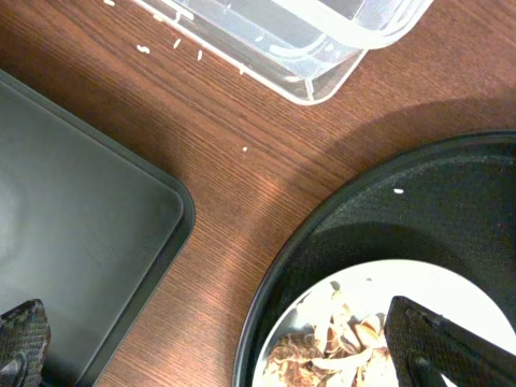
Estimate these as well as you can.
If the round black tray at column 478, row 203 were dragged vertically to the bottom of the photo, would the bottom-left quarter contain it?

no

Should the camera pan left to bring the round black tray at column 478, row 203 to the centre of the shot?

no

